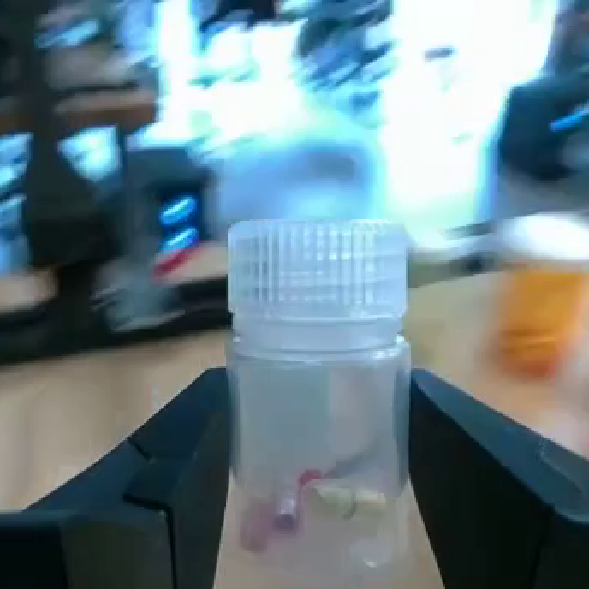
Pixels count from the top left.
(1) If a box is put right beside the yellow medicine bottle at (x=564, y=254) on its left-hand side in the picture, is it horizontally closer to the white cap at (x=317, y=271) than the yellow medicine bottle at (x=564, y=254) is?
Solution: Yes
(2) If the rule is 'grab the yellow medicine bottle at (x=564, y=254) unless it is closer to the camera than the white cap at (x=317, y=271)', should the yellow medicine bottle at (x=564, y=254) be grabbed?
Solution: Yes
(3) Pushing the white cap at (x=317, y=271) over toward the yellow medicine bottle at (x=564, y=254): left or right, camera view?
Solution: Right
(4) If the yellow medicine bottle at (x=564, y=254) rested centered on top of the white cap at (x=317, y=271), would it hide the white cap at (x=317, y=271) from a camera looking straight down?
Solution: Yes
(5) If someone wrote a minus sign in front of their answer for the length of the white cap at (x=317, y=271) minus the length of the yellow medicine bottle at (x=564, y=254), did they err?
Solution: No
